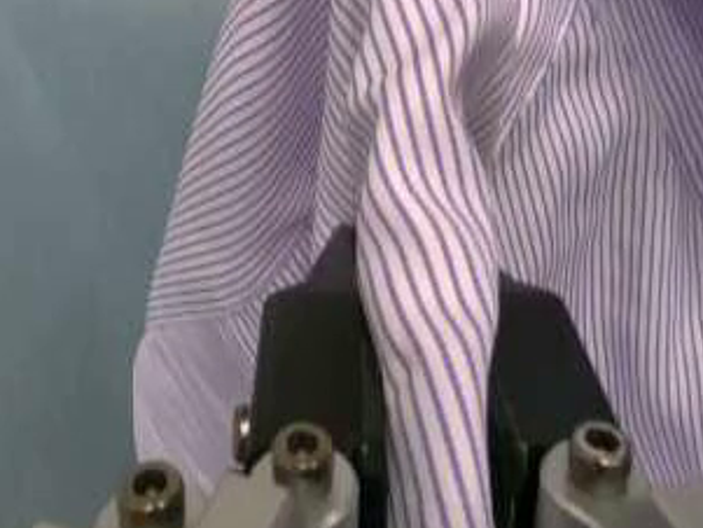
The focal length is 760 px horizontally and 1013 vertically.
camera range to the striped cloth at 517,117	0.162m
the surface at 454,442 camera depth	0.103m
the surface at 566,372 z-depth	0.109m
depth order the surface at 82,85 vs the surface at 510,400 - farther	The surface at 82,85
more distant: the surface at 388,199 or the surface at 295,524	The surface at 388,199
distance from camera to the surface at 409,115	0.122m
